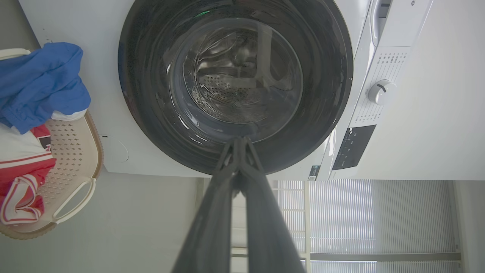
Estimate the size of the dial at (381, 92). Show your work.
Actual size ≈ 5.8 cm
Opposite edges: (376, 103), (388, 80)
Size in pixels = sqrt((388 - 376)^2 + (103 - 80)^2) = 26 px
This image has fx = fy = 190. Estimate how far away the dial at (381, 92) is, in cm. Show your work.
Depth = focal length * actual size / size in pixels = 190 * 5.8 / 26 = 42.4 cm
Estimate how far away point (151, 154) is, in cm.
57.4
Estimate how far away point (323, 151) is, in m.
0.53
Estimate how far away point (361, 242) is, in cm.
167.9
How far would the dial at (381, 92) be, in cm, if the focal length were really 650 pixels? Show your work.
Depth = focal length * actual size / size in pixels = 650 * 5.8 / 26 = 145.0 cm
